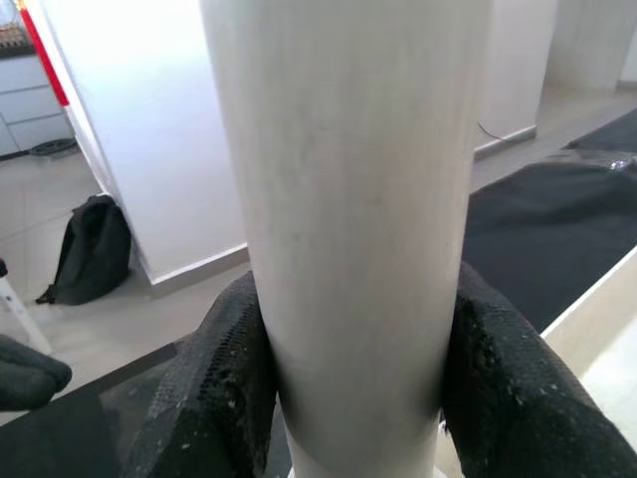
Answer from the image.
What's the depth to point 79,440?
Its depth is about 20.9 centimetres.
What's the depth to point 577,213?
Its depth is about 34.4 centimetres.
What's the depth to point 76,442?
Its depth is about 20.8 centimetres.
